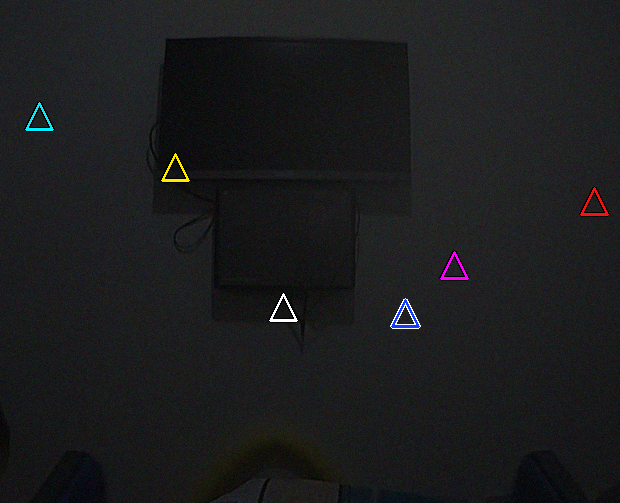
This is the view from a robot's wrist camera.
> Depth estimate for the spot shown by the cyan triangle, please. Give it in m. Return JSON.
{"estimate_m": 1.5}
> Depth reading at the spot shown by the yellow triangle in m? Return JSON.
{"estimate_m": 1.5}
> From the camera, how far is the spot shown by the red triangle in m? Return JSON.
{"estimate_m": 1.7}
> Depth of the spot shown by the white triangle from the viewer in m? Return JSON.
{"estimate_m": 1.6}
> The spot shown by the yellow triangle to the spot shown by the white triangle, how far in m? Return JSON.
{"estimate_m": 0.5}
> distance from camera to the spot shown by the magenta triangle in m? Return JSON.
{"estimate_m": 1.6}
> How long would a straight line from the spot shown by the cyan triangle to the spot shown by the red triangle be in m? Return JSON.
{"estimate_m": 1.8}
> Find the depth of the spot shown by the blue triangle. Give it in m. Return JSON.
{"estimate_m": 1.6}
